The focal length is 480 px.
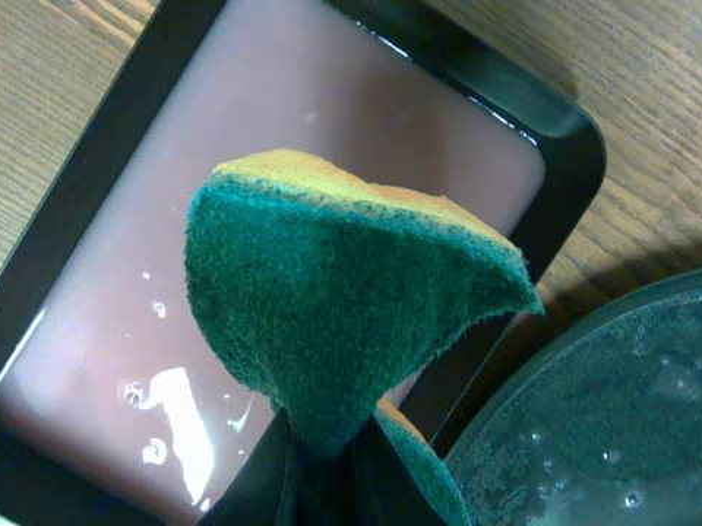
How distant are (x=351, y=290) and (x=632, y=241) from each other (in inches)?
8.82

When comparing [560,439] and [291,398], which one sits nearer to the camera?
[291,398]

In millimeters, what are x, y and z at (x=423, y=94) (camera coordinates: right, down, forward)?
(34, -80, 227)

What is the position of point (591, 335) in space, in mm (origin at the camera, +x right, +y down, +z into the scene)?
(121, 37, 246)

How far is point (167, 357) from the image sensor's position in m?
0.227

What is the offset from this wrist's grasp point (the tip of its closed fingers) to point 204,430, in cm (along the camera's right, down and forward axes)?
(-6.7, 4.9, 13.7)

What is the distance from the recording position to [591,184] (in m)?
0.205

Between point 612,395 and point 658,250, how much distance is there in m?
0.078

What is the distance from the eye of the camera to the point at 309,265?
0.077 meters

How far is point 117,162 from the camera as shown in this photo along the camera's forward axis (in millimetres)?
210

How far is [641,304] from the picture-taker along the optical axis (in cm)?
24.6

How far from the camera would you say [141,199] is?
21.9cm

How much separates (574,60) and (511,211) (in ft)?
0.260

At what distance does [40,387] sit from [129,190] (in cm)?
10.6

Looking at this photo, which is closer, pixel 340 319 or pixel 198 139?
pixel 340 319

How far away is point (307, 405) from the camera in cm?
7.8

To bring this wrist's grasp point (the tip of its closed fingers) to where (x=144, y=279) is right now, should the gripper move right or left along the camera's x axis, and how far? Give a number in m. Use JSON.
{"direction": "left", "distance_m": 0.093}

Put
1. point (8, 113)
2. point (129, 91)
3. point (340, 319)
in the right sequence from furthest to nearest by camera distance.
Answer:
point (8, 113) > point (129, 91) > point (340, 319)

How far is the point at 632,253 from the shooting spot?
0.249 meters

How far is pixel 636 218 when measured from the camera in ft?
0.811

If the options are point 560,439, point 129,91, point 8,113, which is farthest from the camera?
point 560,439

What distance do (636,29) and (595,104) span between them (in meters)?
0.041

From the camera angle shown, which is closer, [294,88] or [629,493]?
[294,88]

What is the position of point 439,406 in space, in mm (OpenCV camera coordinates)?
(39, 64, 215)

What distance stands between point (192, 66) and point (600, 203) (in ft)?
0.688

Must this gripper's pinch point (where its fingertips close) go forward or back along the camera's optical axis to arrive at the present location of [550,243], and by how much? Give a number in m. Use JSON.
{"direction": "forward", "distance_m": 0.116}

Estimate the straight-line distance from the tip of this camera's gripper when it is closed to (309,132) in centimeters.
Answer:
16.1
